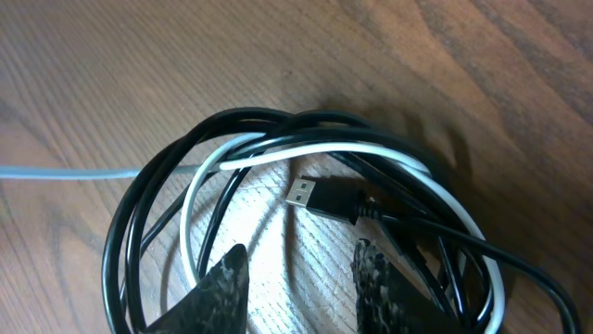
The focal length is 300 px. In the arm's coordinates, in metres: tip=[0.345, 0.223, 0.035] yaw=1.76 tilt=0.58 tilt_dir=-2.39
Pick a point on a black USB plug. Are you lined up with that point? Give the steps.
Black USB plug: pixel (332, 199)
Going straight down, the gripper lands at: (326, 246)
Gap right in the picture ≈ 0.004 m
Gap up in the picture ≈ 0.023 m
Picture right, in the arm's axes = (cos(yaw), sin(yaw)) = (cos(1.76), sin(1.76)) = (-0.188, 0.982)
Picture up, in the arm's axes = (-sin(yaw), cos(yaw)) = (-0.982, -0.188)
Move = gap right × picture right + gap up × picture up = 0.004 × (-0.188, 0.982) + 0.023 × (-0.982, -0.188) = (-0.023, 0.000) m
Target = tip + move = (0.345, 0.223) + (-0.023, 0.000) = (0.322, 0.223) m
Distance to move = √((-0.023)² + 0.000²) = 0.023 m
Lined up (within 0.02 m)? 0.023 ≥ 0.02, so no
